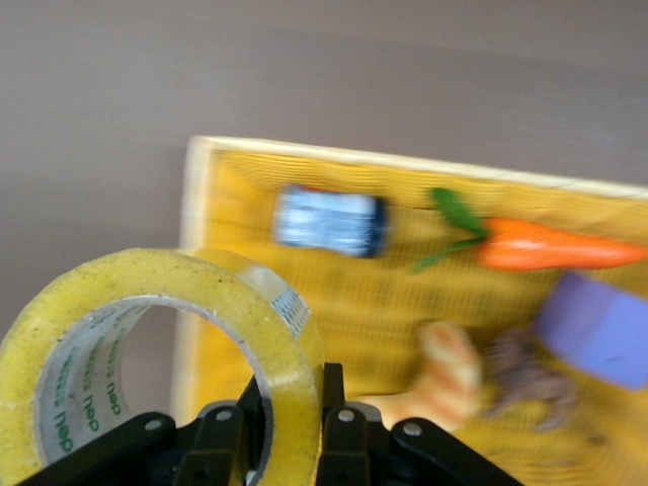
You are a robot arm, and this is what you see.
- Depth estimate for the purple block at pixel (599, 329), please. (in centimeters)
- 27.6 centimeters.
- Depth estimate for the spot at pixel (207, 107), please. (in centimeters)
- 31.3 centimeters.
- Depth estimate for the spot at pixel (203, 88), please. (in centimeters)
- 31.1 centimeters.
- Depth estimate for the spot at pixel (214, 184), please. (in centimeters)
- 26.4 centimeters.
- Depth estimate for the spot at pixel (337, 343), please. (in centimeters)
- 34.5 centimeters.
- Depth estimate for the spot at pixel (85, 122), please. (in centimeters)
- 31.7 centimeters.
